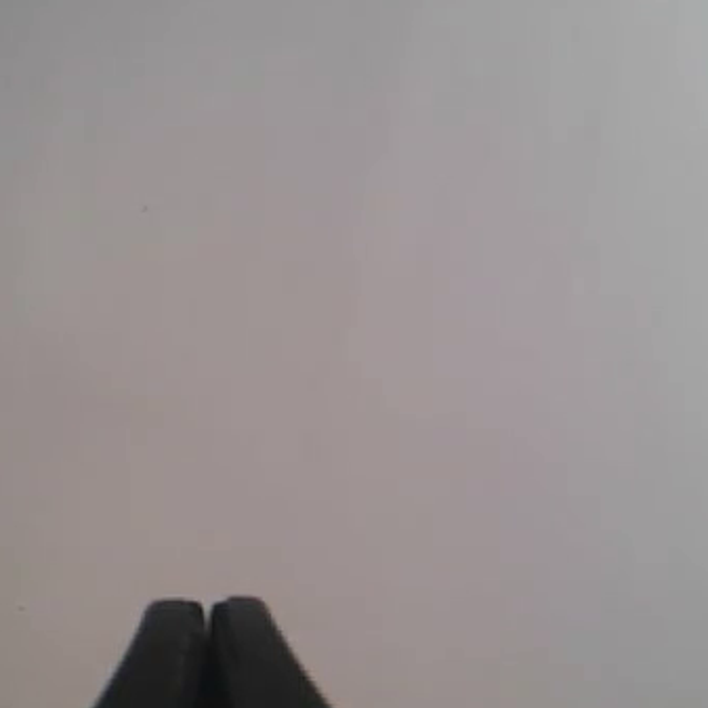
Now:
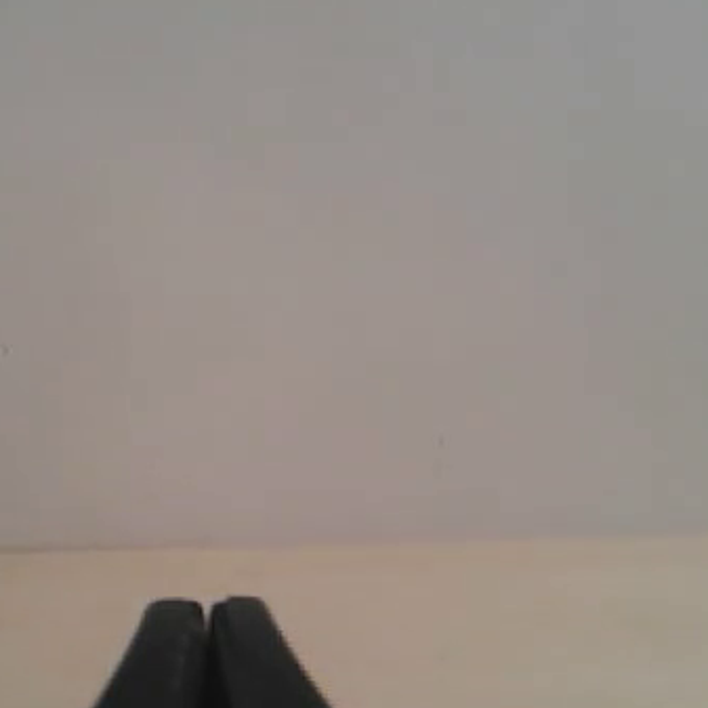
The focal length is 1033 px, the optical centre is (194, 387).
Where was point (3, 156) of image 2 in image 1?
[60, 477]
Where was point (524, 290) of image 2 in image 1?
[427, 673]
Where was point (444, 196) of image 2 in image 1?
[379, 587]
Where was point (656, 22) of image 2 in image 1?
[550, 505]
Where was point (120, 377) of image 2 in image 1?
[105, 662]
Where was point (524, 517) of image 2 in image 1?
out of view
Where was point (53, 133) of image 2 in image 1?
[102, 470]
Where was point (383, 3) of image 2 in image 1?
[360, 443]
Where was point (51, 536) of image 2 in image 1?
out of view
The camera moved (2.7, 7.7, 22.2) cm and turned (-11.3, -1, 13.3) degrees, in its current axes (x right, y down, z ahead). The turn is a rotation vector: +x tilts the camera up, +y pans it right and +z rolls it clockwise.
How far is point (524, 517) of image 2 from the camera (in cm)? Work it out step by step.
Match in image 1: out of view, so can't triangulate
Depth ≈ 74.9 cm
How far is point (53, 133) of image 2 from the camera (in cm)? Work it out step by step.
Match in image 1: (102, 470)
Lens distortion: small
Without the rotation = (102, 470) rotated by (11.3, 1, -13.3) degrees = (118, 284)
Shift in y = 284 - 133 = 151 px
Pixels from centre = 284 - 387 = -103 px
Depth = (focal length * move down - pixels from centre * move ahead) / shift = (1033 * 7.7 - (-103) * 22.2) / 151 = (7954.1 - (-2286.6)) / 151 = 10240.7 / 151 = 67.8 cm
